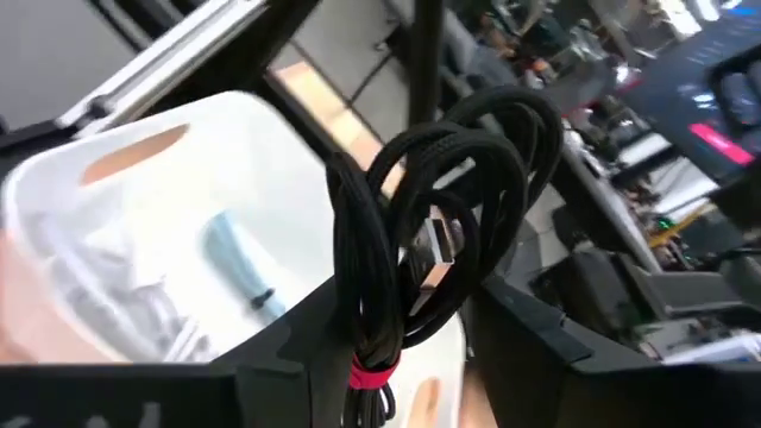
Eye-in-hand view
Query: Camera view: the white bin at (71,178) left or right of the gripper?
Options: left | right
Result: left
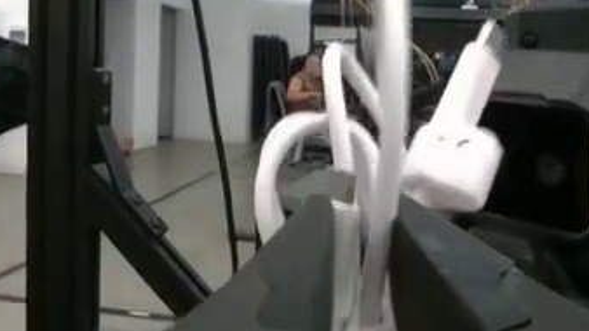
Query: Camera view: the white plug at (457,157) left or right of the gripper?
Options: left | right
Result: right
